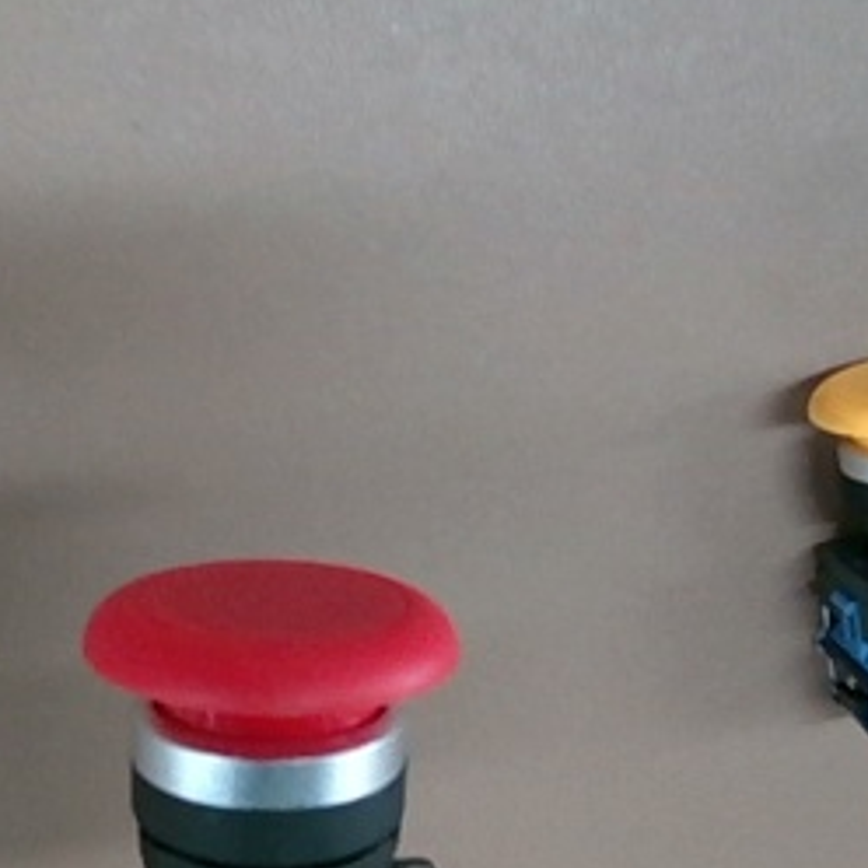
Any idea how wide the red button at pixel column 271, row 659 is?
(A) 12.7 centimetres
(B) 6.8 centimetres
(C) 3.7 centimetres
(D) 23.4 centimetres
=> C
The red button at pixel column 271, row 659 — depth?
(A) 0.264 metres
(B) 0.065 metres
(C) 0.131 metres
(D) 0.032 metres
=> C
